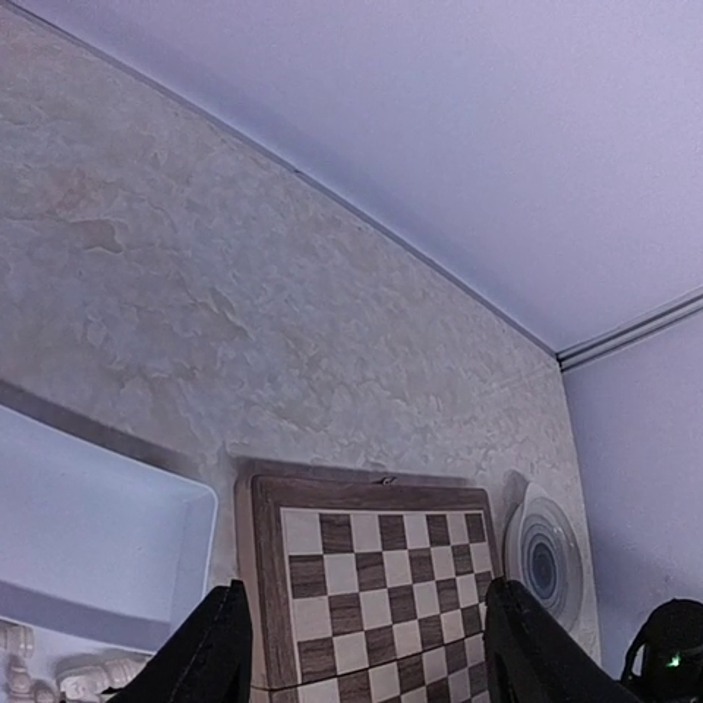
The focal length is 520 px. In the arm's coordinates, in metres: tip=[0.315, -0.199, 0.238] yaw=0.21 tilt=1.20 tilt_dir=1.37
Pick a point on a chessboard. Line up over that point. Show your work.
Chessboard: at (374, 574)
Spot straight below the gripper: (70, 606)
Error right in the image ~ 0.215 m
Error up in the image ~ 0.047 m
Image right, in the arm's axes = (cos(yaw), sin(yaw)) = (cos(0.21), sin(0.21)) = (0.978, 0.208)
Image up, in the arm's axes = (-sin(yaw), cos(yaw)) = (-0.208, 0.978)
Move = error right * image right + error up * image up = 0.215 * (0.978, 0.208) + 0.047 * (-0.208, 0.978) = (0.200, 0.091) m
New position = tip + move = (0.315, -0.199) + (0.200, 0.091) = (0.515, -0.108) m
Length of the move = sqrt(0.200**2 + 0.091**2) = 0.220 m
Already lined up (within 0.02 m)? 0.220 >= 0.02, so no
